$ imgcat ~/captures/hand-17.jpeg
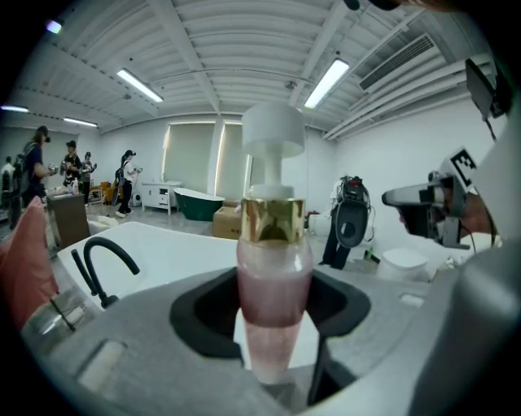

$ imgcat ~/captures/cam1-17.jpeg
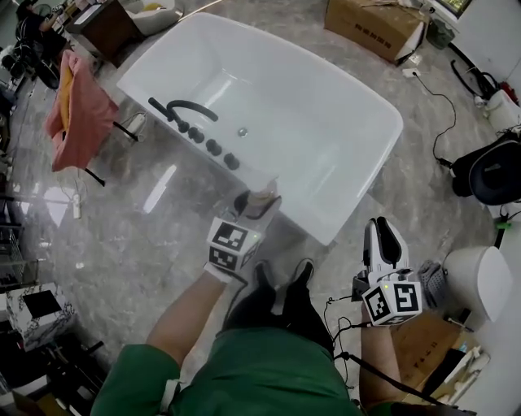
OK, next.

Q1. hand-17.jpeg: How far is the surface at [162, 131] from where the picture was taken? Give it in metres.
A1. Around 2.6 metres.

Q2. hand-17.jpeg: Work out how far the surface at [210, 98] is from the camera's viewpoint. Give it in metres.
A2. Around 1.9 metres.

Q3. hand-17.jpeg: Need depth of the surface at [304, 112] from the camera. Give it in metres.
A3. Around 2.5 metres.

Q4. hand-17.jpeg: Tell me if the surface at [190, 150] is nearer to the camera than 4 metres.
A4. Yes.

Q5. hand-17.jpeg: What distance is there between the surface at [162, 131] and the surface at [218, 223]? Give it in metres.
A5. Around 3.3 metres.

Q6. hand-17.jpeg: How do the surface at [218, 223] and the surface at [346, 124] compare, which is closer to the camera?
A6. The surface at [218, 223].

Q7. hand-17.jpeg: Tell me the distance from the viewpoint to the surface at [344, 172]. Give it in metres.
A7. Around 2.8 metres.

